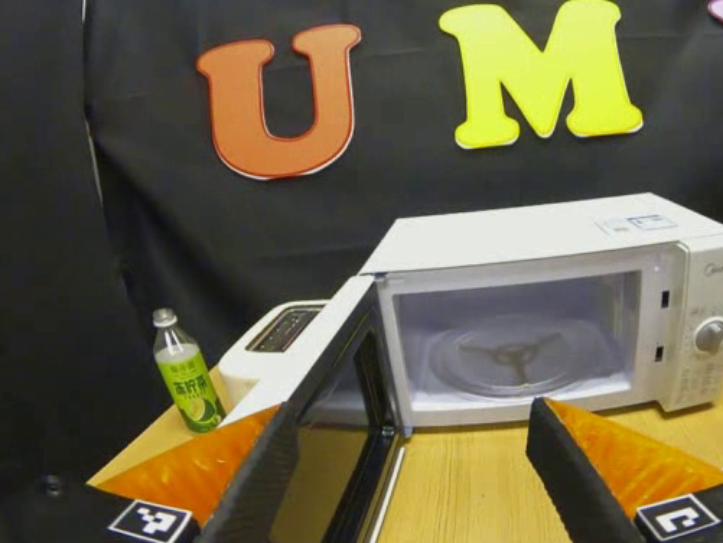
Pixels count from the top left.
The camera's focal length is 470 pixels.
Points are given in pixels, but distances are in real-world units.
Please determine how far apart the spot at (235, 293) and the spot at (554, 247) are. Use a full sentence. The distance from the spot at (235, 293) to the spot at (554, 247) is 59.9 centimeters.
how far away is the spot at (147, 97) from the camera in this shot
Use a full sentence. The image puts the spot at (147, 97) at a depth of 72.6 centimeters.
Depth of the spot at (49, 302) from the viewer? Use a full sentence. The distance from the camera to the spot at (49, 302) comes out to 69.1 centimeters.
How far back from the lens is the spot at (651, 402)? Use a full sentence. From the viewpoint of this photo, the spot at (651, 402) is 45.2 centimeters away.
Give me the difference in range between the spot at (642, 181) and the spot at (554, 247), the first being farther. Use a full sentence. The depth of the spot at (642, 181) minus the depth of the spot at (554, 247) comes out to 26.8 centimeters.
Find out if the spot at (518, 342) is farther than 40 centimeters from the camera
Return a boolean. true
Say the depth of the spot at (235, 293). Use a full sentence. From where the picture was taken, the spot at (235, 293) is about 83.7 centimeters away.
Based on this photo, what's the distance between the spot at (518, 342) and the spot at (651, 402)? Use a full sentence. Going straight from the spot at (518, 342) to the spot at (651, 402) covers 19.6 centimeters.
